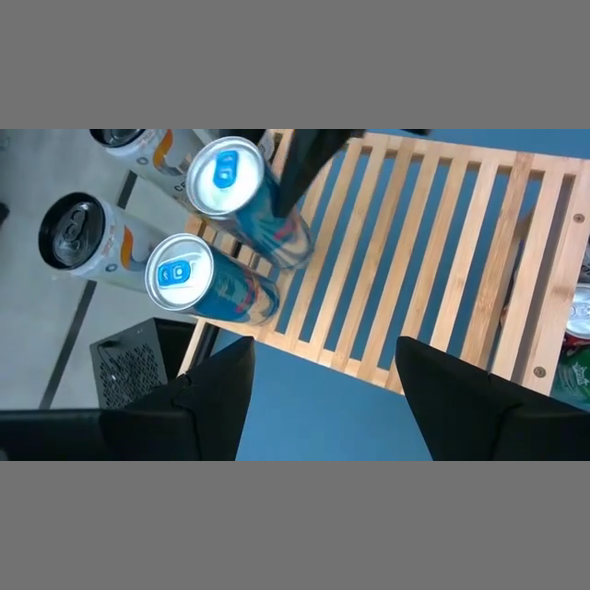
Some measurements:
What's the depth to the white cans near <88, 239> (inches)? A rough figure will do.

8

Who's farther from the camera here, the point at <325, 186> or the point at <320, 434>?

point at <320, 434>

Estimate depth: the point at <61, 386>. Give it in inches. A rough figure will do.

63

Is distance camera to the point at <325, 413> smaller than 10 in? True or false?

False.

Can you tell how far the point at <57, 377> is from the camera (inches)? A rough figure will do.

64

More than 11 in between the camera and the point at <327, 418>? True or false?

True.

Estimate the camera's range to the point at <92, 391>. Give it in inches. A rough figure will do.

61

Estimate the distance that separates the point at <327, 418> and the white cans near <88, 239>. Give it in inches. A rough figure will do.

14

